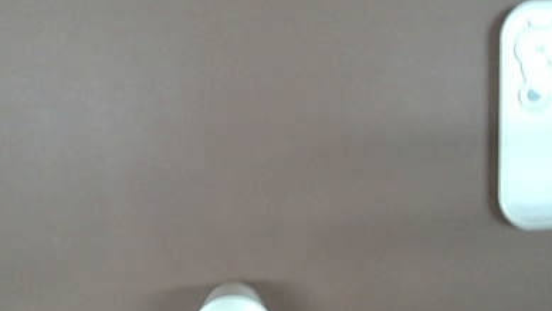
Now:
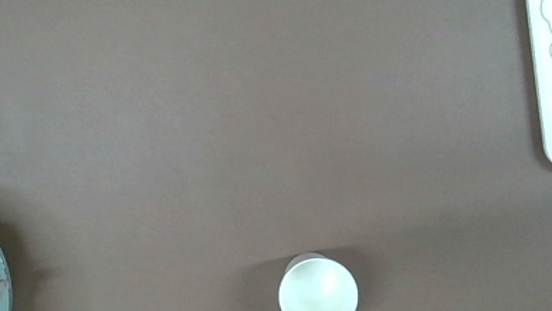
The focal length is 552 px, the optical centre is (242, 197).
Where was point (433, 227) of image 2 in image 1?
[371, 269]
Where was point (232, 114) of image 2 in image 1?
[165, 122]
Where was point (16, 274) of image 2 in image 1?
out of view
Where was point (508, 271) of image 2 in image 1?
out of view
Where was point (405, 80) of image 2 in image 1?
[359, 107]
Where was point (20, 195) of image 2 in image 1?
out of view
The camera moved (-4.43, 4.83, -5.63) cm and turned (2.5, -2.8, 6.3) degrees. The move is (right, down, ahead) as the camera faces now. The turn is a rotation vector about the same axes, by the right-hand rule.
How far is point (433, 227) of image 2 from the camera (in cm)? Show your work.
Same point in image 1: (371, 269)
Lens distortion: small
Without the rotation = (371, 269) rotated by (-2.5, 2.8, -6.3) degrees = (409, 278)
Disparity in y = 278 − 227 = 51 px
Pixels from centre = 278 − 197 = 81 px
Depth = (focal length × move down − pixels from centre × move ahead) ÷ disparity = (552 × 4.83 − 81 × (-5.63)) ÷ 51 = (2666.16 − (-456.03)) ÷ 51 = 3122.19 ÷ 51 = 61.2 cm
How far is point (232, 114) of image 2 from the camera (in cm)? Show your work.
Same point in image 1: (165, 122)
Lens distortion: small
Without the rotation = (165, 122) rotated by (-2.5, 2.8, -6.3) degrees = (186, 154)
Disparity in x = 186 − 232 = -46 px
Pixels from centre = 186 − 242 = -56 px
Depth = (focal length × move right − pixels from centre × move ahead) ÷ disparity = (552 × (-4.43) − (-56) × (-5.63)) ÷ (-46) = (-2445.36 − 315.28) ÷ (-46) = -2760.64 ÷ (-46) = 60.0 cm
